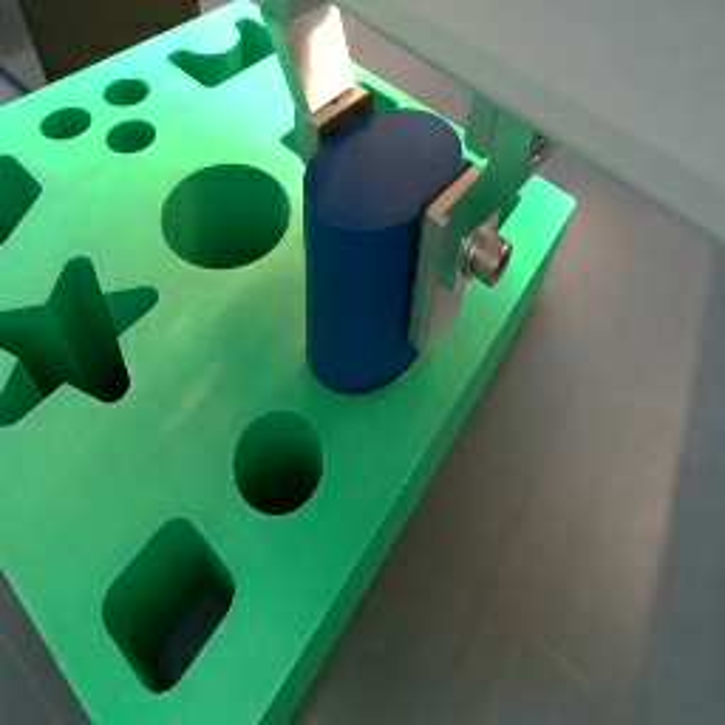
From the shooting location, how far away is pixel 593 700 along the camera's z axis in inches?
6.16

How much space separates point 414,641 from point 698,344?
208 millimetres

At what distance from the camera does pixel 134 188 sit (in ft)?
0.622

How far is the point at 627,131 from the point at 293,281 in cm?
12.6

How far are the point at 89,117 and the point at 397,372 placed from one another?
0.597 ft

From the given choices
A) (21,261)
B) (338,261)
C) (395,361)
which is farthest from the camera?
(21,261)

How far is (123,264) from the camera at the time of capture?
16.8 cm

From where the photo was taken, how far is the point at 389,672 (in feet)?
0.509

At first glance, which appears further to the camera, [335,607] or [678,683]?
[678,683]

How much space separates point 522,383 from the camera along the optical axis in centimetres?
22.1

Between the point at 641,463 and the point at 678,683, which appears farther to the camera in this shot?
the point at 641,463

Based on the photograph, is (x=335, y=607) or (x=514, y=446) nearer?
(x=335, y=607)

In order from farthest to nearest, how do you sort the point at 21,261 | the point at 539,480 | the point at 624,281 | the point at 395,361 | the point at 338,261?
the point at 624,281
the point at 539,480
the point at 21,261
the point at 395,361
the point at 338,261

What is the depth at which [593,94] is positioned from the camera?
6.2cm

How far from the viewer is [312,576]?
0.394 feet

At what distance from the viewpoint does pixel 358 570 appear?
5.09 inches

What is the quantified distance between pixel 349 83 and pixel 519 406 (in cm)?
13.9

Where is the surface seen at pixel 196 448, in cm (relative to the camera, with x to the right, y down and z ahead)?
(-4.8, 1.9, 13.5)

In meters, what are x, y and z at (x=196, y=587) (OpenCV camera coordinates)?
(-0.054, 0.058, 0.153)

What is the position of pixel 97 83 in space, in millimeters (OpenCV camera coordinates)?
(-132, -109, 225)

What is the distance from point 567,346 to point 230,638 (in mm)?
200

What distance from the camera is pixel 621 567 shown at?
0.181 metres

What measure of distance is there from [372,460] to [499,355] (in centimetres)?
8.9
